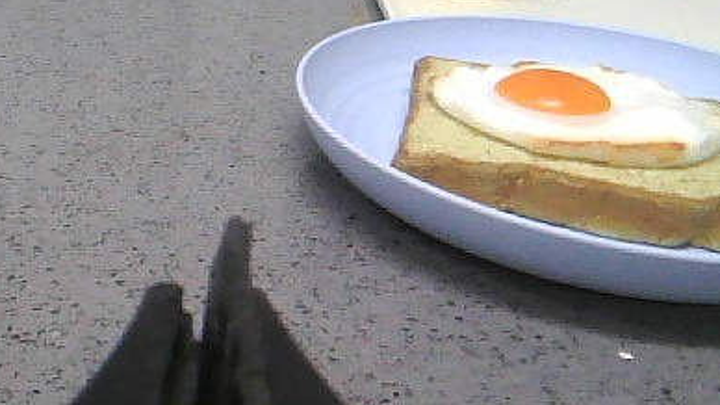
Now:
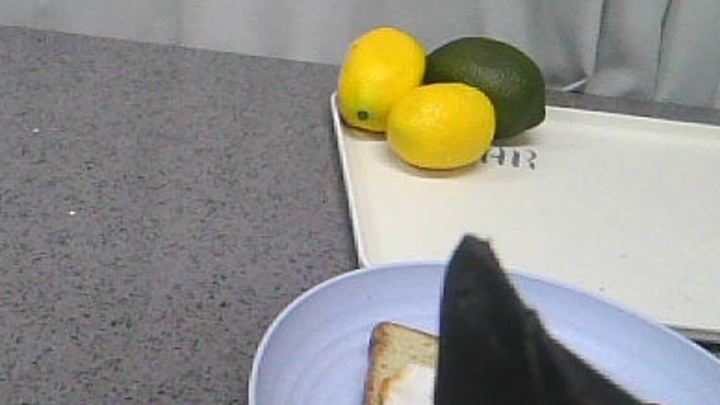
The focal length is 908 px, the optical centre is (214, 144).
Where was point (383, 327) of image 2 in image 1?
[426, 59]
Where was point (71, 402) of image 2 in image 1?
[118, 126]
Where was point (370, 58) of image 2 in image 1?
out of view
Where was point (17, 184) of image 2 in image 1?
[50, 4]
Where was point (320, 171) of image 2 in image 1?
out of view
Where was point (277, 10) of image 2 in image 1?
out of view
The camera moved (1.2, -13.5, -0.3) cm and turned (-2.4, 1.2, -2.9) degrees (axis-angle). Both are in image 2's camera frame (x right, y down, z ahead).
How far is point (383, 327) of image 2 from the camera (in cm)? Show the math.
Same point in image 1: (426, 59)
Lens distortion: small
Corrected for the turn = (426, 59) rotated by (2.4, -1.2, 2.9) degrees = (412, 31)
Shift in y = 31 − 327 = -296 px
Pixels from centre = 31 − 144 = -113 px
Depth = (focal length × move down − pixels from centre × move ahead) / shift = (908 × (-13.5) − (-113) × (-0.3)) / (-296) = (-12258 − 33.9) / (-296) = -12291.9 / (-296) = 41.5 cm
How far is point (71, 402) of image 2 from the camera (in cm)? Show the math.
Same point in image 1: (118, 126)
Lens distortion: small
Corrected for the turn = (118, 126) rotated by (2.4, -1.2, 2.9) degrees = (101, 82)
Shift in y = 82 − 402 = -320 px
Pixels from centre = 82 − 144 = -62 px
Depth = (focal length × move down − pixels from centre × move ahead) / shift = (908 × (-13.5) − (-62) × (-0.3)) / (-320) = (-12258 − 18.6) / (-320) = -12276.6 / (-320) = 38.4 cm
